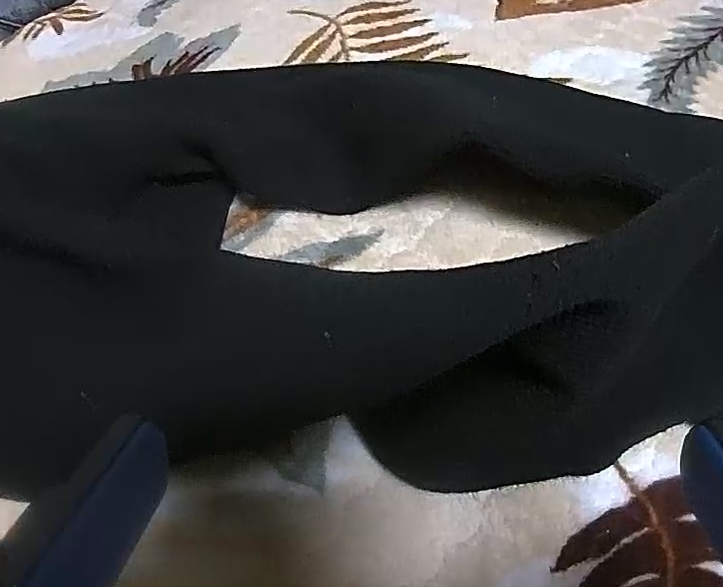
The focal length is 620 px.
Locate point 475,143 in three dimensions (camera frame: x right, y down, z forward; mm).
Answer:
(39, -52, 207)

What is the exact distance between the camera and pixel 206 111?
0.896ft

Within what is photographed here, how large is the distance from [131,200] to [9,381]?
98mm

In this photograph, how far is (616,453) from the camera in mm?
172

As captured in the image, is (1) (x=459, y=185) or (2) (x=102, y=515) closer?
(2) (x=102, y=515)

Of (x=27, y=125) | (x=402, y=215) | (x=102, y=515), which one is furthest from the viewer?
(x=27, y=125)

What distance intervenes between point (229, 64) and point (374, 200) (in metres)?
0.165

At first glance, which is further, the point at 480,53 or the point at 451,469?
the point at 480,53

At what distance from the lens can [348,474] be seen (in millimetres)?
187

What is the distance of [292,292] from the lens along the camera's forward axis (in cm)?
20.5

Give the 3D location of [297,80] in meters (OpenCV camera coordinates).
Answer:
(-0.032, -0.102, 0.284)

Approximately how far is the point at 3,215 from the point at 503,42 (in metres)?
0.283

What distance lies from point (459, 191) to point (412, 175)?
0.022 m

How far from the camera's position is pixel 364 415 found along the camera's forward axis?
0.646 ft

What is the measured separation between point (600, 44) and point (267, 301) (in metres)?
0.247

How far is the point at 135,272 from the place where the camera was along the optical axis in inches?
9.02

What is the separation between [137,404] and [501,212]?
15.5cm

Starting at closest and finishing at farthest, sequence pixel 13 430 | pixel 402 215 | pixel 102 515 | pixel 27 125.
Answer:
1. pixel 102 515
2. pixel 13 430
3. pixel 402 215
4. pixel 27 125

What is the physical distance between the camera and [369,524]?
17.5cm

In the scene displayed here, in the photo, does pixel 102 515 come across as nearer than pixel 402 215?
Yes

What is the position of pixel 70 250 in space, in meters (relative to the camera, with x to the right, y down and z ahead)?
(-0.123, -0.016, 0.239)

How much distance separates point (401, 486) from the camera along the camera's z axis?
182 mm

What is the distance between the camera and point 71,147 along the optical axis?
274 mm
